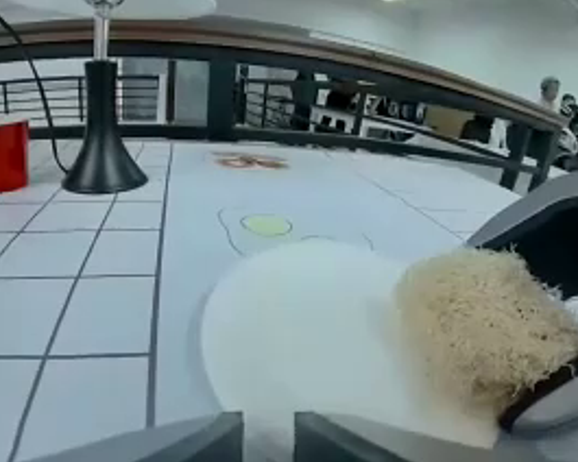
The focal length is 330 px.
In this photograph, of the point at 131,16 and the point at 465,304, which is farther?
the point at 131,16

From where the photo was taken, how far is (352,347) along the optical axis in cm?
16.4

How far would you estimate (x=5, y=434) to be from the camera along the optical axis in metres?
0.085

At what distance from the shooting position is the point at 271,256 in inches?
8.48

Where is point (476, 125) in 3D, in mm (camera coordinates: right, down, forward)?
(1572, -897, 2541)

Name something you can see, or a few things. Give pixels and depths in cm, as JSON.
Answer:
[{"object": "scrubber", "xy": [487, 330], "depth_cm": 13.3}]

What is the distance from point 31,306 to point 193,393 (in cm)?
10.9

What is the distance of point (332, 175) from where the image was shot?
0.506 metres

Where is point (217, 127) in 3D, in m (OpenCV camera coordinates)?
(-0.162, -0.238, 0.726)

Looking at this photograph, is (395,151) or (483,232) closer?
(483,232)

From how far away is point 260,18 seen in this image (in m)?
4.846

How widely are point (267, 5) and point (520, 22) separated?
3.846 meters

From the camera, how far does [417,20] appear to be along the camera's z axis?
5480 millimetres

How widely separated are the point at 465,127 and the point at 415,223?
9.200 feet

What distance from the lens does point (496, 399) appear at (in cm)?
11.9

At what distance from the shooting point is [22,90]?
13.416ft

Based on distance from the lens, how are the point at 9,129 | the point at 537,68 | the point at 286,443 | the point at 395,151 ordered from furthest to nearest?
the point at 537,68, the point at 395,151, the point at 9,129, the point at 286,443

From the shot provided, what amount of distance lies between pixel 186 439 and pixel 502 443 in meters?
0.132
